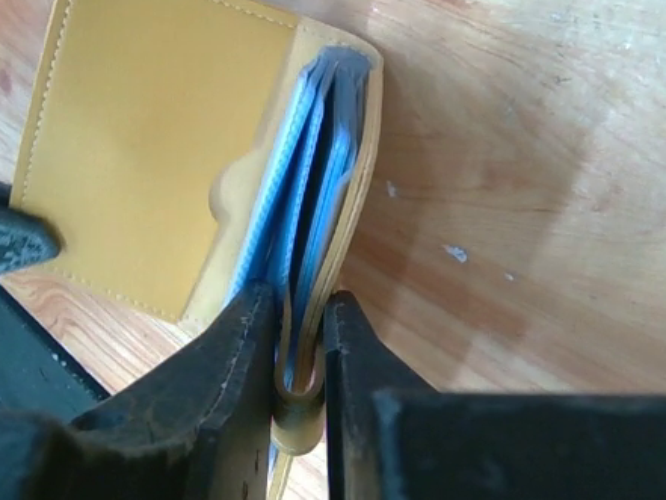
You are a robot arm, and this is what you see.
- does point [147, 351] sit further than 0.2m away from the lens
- yes
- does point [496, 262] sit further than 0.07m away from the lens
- yes
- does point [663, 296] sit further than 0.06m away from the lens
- yes
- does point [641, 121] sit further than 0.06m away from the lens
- yes
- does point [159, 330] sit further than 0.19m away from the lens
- yes
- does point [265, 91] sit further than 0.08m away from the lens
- yes
